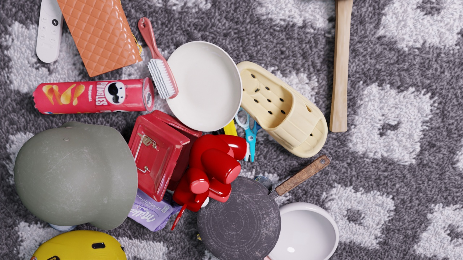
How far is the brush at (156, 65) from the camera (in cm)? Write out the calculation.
Edges: (138, 20), (172, 98)
Actual size across the line of sight ≈ 17.1 cm
Size in the image = √((172 - 138)² + (98 - 20)²) = 85 px
Focal length ≈ 330 px
Distance from the camera = focal length · actual size / size in the image = 330 · 17.1 / 85 = 66.4 cm
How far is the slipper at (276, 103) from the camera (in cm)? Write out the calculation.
Edges: (236, 65), (326, 138)
Actual size across the line of sight ≈ 23.7 cm
Size in the image = √((326 - 236)² + (138 - 65)²) = 116 px
Distance from the camera = focal length · actual size / size in the image = 330 · 23.7 / 116 = 67.4 cm
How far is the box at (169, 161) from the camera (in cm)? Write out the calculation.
Edges: (174, 117), (141, 190)
Actual size across the line of sight ≈ 17.7 cm
Size in the image = √((174 - 141)² + (190 - 117)²) = 80 px
Distance from the camera = focal length · actual size / size in the image = 330 · 17.7 / 80 = 73.0 cm
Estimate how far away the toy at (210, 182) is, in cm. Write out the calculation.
Edges: (210, 134), (172, 230)
Actual size across the line of sight ≈ 21.5 cm
Size in the image = √((210 - 172)² + (230 - 134)²) = 103 px
Distance from the camera = focal length · actual size / size in the image = 330 · 21.5 / 103 = 68.9 cm
